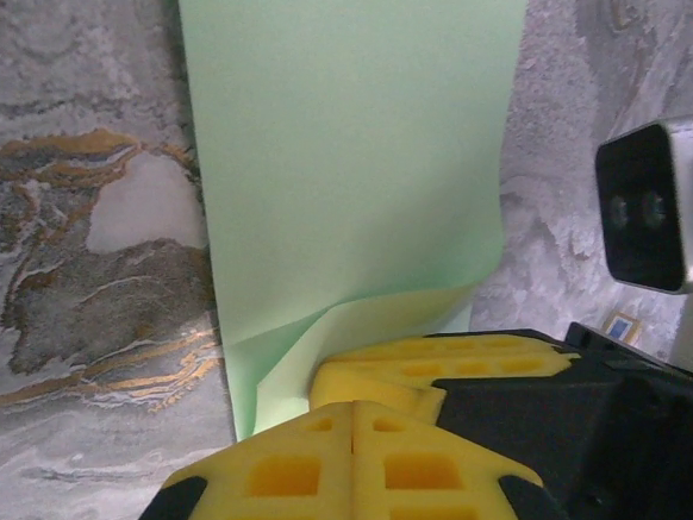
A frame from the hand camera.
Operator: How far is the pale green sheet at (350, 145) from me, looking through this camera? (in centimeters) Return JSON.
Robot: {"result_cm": 10.4}
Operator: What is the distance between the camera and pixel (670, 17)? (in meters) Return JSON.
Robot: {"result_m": 0.188}
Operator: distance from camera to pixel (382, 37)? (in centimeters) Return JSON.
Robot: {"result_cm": 9.7}
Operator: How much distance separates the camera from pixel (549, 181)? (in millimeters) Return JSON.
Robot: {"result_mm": 176}
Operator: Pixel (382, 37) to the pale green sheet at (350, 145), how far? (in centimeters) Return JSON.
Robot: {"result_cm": 2.3}
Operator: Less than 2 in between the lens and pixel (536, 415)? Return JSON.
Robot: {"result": false}
